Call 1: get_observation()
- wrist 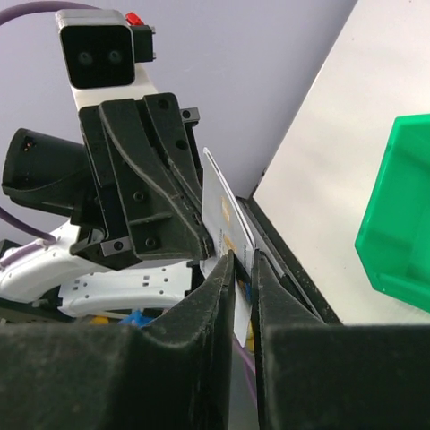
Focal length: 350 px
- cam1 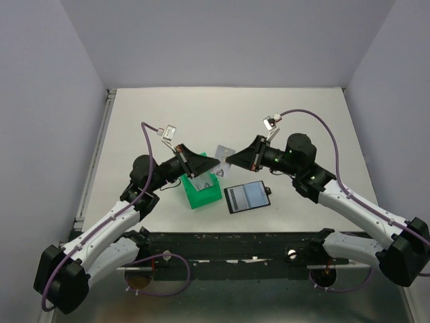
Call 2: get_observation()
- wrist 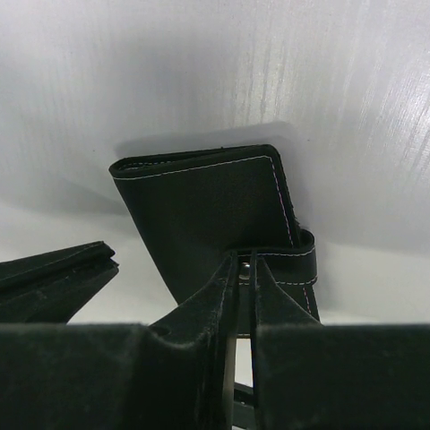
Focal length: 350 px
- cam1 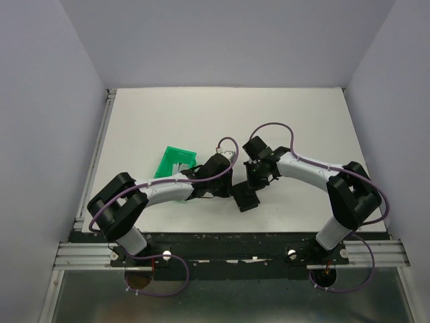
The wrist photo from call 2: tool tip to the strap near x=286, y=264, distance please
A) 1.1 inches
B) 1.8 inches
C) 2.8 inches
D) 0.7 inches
D
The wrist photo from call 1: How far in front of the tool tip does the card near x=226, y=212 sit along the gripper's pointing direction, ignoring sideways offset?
0.5 inches.
